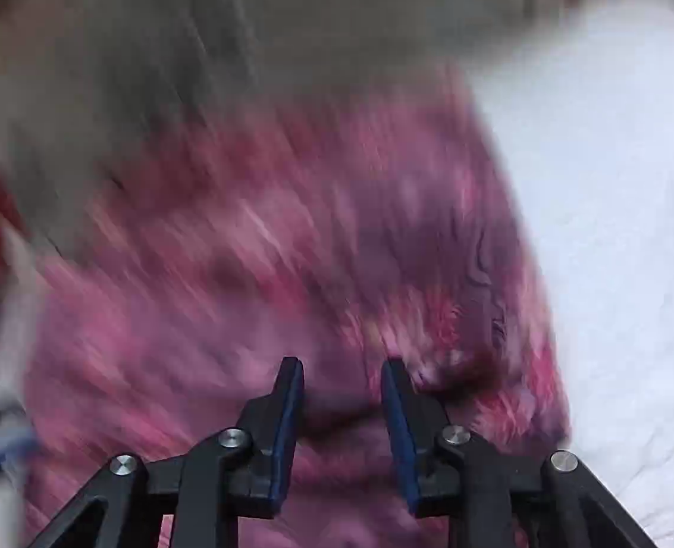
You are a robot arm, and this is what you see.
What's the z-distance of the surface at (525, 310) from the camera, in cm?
Somewhere near 11.6 cm.
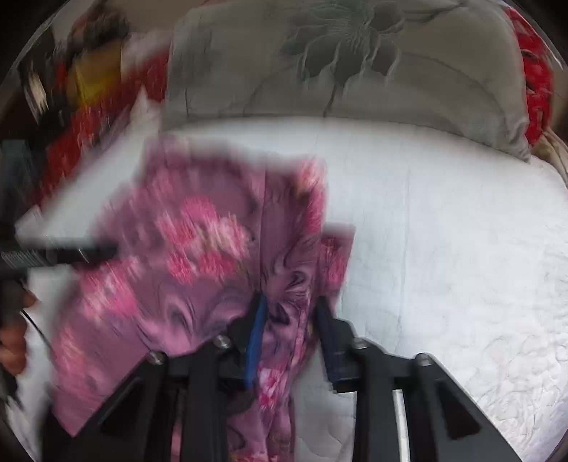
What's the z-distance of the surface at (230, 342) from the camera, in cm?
Somewhere near 7.2 cm.
